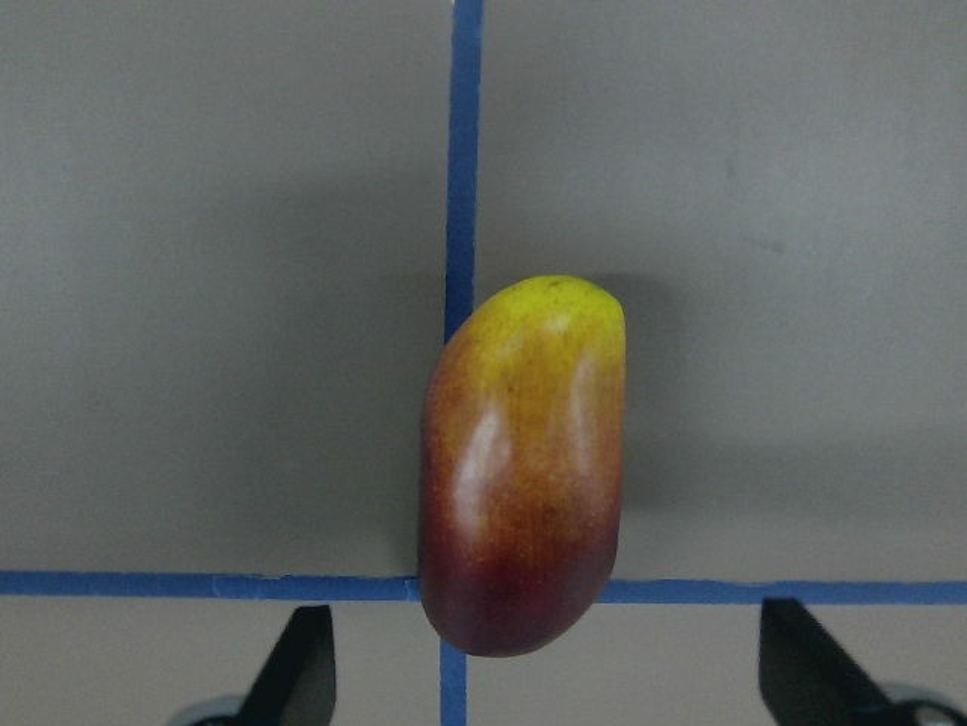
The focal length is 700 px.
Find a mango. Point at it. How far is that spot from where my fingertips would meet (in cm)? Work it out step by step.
Where the fingertips would meet: at (542, 617), depth ≈ 16.0 cm
Mango: at (525, 392), depth ≈ 18.8 cm
Forward = object depth − fingertip depth = 18.8 − 16.0 = 2.8 cm
Right of the fingertips ≈ -0.2 cm
Down from the fingertips ≈ -5.0 cm
Distance = √(forward² + right² + down²) = √(2.8² + (-0.2)² + (-5.0)²) = 5.7 cm
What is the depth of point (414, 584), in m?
0.257
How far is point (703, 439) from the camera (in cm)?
24.8
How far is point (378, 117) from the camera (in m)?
0.227
